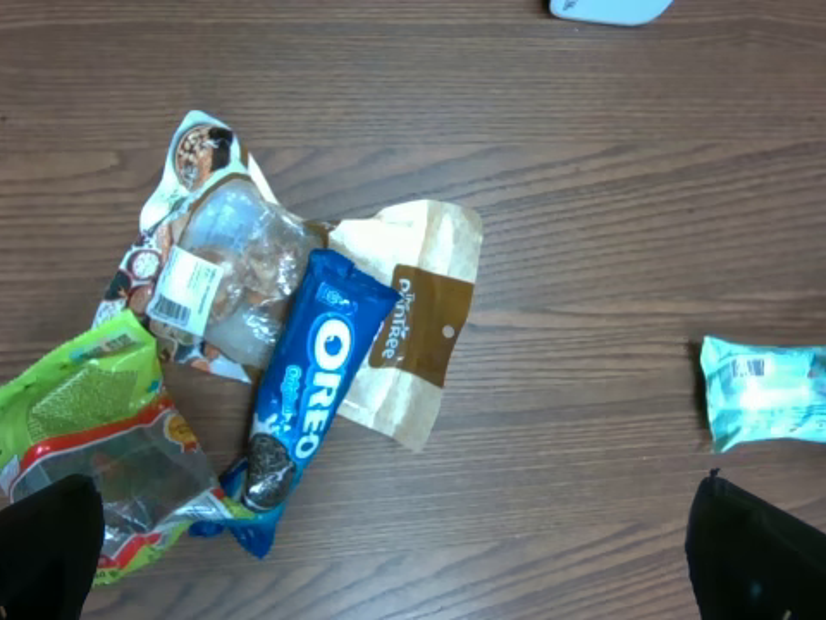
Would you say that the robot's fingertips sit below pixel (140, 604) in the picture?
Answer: No
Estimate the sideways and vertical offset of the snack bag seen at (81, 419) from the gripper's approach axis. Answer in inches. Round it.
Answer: Left: 7 inches, down: 5 inches
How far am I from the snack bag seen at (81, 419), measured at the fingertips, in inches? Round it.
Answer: 11 inches
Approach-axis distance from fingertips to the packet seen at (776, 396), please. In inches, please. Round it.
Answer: 10 inches
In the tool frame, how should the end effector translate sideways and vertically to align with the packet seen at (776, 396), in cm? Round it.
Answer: Right: 28 centimeters, down: 16 centimeters
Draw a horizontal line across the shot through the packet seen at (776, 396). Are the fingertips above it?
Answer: No
